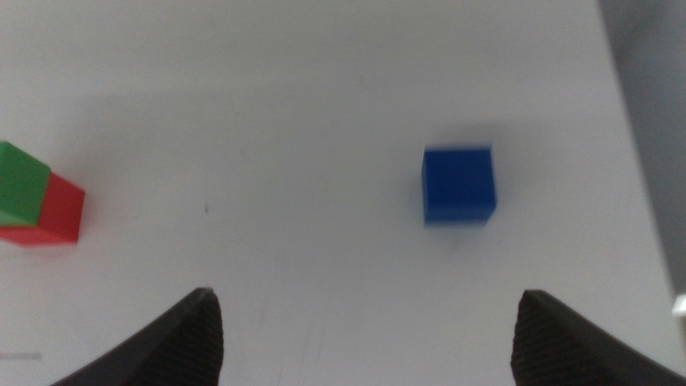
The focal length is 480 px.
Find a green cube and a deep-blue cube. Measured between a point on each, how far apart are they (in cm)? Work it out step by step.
Green cube: at (25, 172), depth ≈ 36.4 cm
Deep-blue cube: at (458, 183), depth ≈ 36.3 cm
Offset across the image ≈ 32.4 cm
Depth offset = 36.4 - 36.3 = 0.1 cm
Straight-line distance = √(offset across the image² + depth offset²) = √(32.4² + 0.1²) = 32.4 cm
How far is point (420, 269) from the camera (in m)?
0.394
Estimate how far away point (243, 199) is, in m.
0.432
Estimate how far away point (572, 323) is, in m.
0.097
